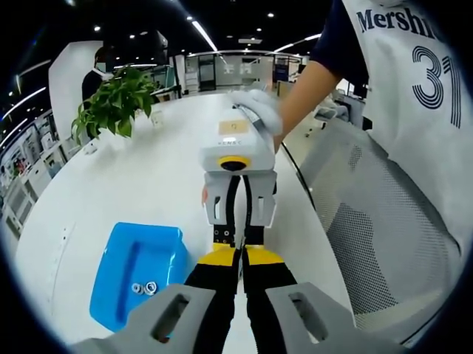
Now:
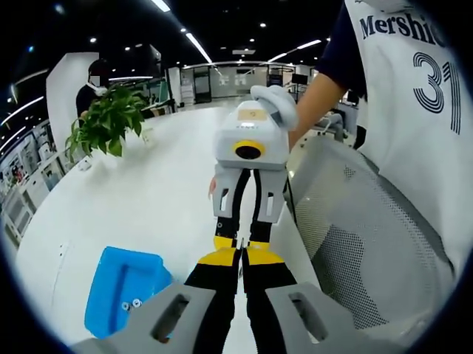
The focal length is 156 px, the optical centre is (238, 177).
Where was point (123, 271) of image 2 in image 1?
[134, 250]
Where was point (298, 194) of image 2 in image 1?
[310, 176]
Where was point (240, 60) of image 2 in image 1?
[246, 49]
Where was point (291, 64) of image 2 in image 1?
[298, 55]
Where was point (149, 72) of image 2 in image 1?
[155, 59]
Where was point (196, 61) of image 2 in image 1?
[201, 49]
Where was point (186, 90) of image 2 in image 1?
[191, 78]
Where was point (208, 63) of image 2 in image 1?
[214, 51]
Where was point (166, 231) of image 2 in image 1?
[181, 207]
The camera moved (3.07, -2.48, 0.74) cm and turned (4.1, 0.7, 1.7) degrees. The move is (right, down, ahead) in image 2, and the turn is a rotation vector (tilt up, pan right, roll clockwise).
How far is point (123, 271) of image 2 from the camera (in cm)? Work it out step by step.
Match in image 1: (134, 250)
Lens distortion: too large to triangulate
Estimated depth ~ 18.2 cm
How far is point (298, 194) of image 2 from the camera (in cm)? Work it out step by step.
Match in image 1: (310, 176)
Lens distortion: too large to triangulate
Estimated depth ~ 33.5 cm
